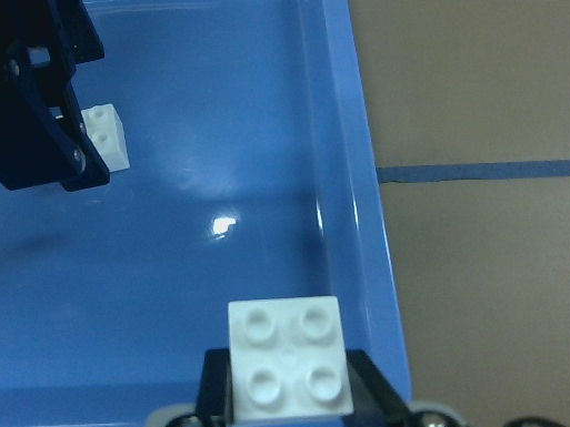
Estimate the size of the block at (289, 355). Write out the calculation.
Physical size: about 3.2 cm
Endpoints: (285, 300), (294, 418)
Apparent size = sqrt((294 - 285)^2 + (418 - 300)^2) = 118 px
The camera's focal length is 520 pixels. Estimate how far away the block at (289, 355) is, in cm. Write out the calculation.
Distance = focal length * physical size / apparent size = 520 * 3.2 / 118 = 14.1 cm
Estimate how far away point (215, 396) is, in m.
0.128
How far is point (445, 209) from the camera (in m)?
0.268
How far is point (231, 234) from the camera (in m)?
0.267
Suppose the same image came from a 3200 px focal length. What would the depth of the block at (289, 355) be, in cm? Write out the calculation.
Distance = focal length * physical size / apparent size = 3200 * 3.2 / 118 = 86.8 cm
